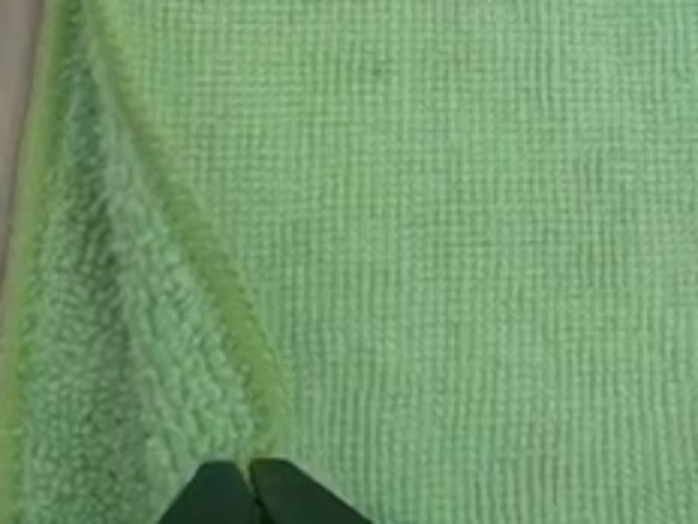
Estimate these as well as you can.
1. does the surface at (22, 435) sit further than 0.2 m away from the lens
no
2. If I'm looking through this camera, how far away is the surface at (389, 112) (metres)? Tell me briefly.
I'd estimate 0.155 m.
3. Does the surface at (600, 218) lie beyond 0.4 m of the camera?
no
4. Tell me the distance between the surface at (157, 263) and the surface at (311, 76). Report lengths in metres. Tell me briefly.
Straight line: 0.038 m.
5. Say how far the surface at (28, 152) is from the surface at (410, 233). Report lengths in metres. Tell me briefly.
Roughly 0.058 m.
